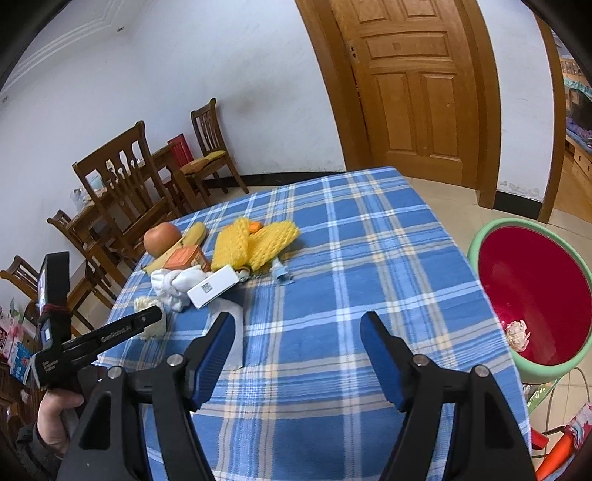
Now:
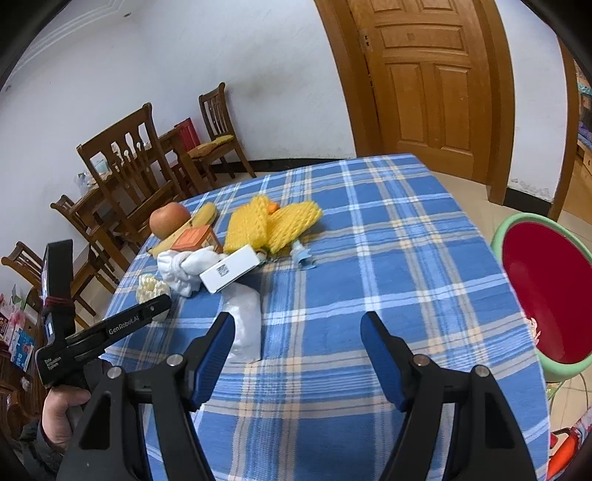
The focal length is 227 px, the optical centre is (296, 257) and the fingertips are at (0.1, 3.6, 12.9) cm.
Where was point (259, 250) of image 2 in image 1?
[242, 268]
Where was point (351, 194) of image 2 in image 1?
[330, 211]
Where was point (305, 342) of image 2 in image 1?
[282, 350]
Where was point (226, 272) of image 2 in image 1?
[210, 289]
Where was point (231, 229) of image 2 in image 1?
[217, 248]
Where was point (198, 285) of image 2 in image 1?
[188, 300]
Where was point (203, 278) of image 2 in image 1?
[190, 295]
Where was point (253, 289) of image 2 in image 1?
[236, 303]
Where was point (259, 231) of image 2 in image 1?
[241, 250]
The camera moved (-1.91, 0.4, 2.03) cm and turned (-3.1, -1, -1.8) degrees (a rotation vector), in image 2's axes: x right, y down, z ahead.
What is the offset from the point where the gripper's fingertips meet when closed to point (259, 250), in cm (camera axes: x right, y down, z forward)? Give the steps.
Same point in image 1: (242, 268)
Lens distortion: small
Without the rotation = (242, 268) rotated by (3.1, 1, 1.8) degrees = (246, 254)
Disparity in x = 246 - 259 = -13 px
Pixels from centre = 246 - 296 = -50 px
Depth = (focal length · move right - pixels from centre · move ahead) / disparity = (227 · (-1.91) - (-50) · 2.03) / (-13) = (-433.57 - (-101.5)) / (-13) = -332.07 / (-13) = 25.5 cm
Right of the camera = (x - centre x) · depth / focal length = (259 - 296) · 25.5 / 227 = -4.2 cm
Down from the camera = (y - centre y) · depth / focal length = (250 - 257) · 25.5 / 227 = -0.8 cm
From the fingertips = (right, down, depth) - fingertips = (-4.2, -0.8, 25.5) - (0.1, 3.6, 12.9) = (-4.3, -4.4, 12.6) cm
Is that point where the fingertips would close? no
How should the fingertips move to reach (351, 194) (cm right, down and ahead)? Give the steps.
Same point in image 1: (330, 211)
Lens distortion: too large to triangulate
Depth by eye ≈ 31.3 cm
Right of the camera ≈ 7.9 cm
Down from the camera ≈ -9.1 cm
From the fingertips = (right, down, depth) - fingertips = (7.9, -9.1, 31.3) - (0.1, 3.6, 12.9) = (7.8, -12.7, 18.4) cm
Is that point where the fingertips would close? no
